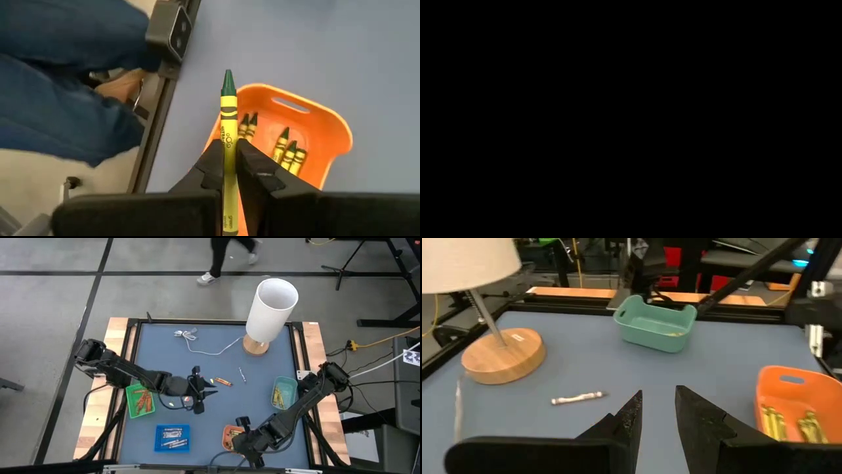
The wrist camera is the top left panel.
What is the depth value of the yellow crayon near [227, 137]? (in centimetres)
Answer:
10.2 centimetres.
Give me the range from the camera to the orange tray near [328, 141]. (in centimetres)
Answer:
18.8 centimetres.
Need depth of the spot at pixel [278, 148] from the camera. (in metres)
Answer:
0.217 metres.
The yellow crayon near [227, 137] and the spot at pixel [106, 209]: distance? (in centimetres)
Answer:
7.2 centimetres.
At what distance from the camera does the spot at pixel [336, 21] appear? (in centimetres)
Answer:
23.7 centimetres.
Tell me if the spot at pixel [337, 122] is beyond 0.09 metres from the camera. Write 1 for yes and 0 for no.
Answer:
1
